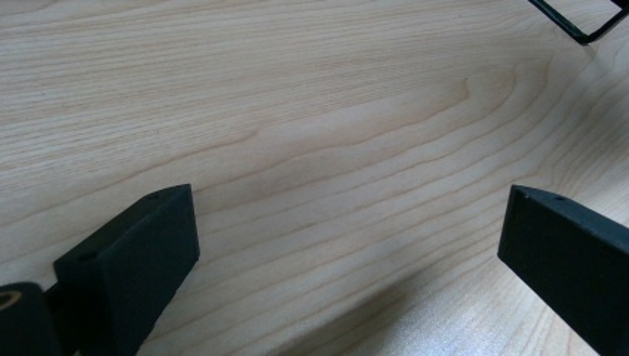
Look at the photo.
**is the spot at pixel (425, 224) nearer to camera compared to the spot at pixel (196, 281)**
No.

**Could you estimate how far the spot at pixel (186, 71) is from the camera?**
14.5 cm.

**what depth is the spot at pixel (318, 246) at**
11.9 cm.

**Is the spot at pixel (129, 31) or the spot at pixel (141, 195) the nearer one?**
The spot at pixel (141, 195).

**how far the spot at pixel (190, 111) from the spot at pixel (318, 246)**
7.7 cm.

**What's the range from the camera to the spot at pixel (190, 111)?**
13.4 cm.

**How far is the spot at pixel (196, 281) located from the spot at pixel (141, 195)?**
3.6 cm.

